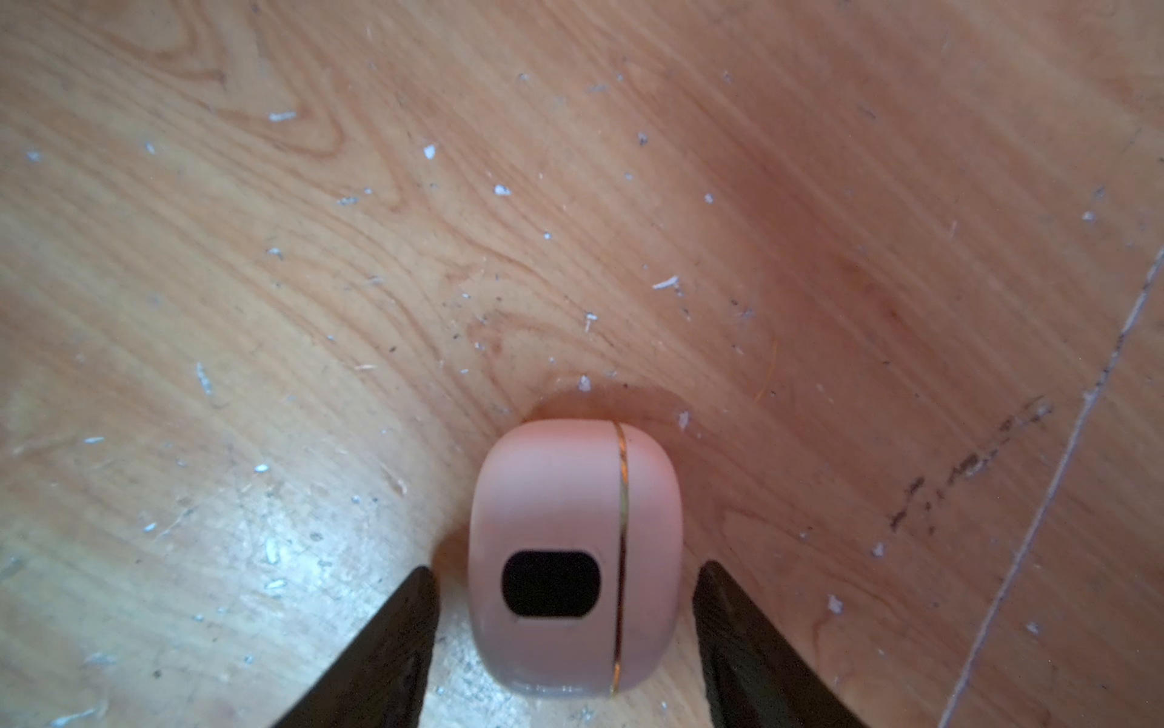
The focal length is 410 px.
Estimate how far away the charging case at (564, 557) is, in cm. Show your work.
Physical span ≈ 4.2 cm
Opposite edges: (468, 557), (681, 557)
Span in pixels = 681 − 468 = 213 px
Depth = focal length × physical span ÷ span in pixels = 410 × 4.2 ÷ 213 = 8.1 cm
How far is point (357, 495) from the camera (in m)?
0.096
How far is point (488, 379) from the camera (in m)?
0.099
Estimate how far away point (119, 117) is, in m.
0.090
